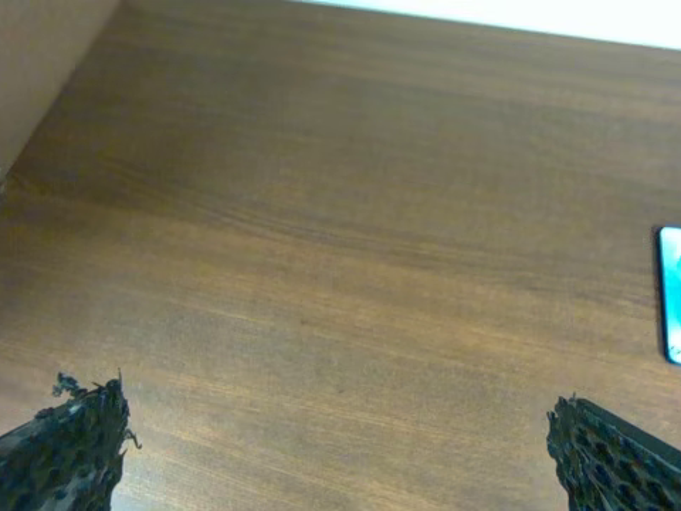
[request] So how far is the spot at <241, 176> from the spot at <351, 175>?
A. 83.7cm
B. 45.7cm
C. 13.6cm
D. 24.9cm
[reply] C
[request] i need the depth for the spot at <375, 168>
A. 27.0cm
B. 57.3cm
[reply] B
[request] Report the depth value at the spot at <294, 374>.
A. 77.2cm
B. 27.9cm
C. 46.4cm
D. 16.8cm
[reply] C
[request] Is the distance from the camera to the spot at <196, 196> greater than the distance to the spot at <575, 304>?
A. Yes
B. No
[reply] A
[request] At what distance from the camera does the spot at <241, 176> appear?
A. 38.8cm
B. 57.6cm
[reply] B
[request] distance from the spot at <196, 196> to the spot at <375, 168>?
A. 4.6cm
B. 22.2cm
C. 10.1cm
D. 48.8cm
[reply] B
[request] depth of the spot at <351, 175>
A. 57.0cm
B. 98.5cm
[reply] A
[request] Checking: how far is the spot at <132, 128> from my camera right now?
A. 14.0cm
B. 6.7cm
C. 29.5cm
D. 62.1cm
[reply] D
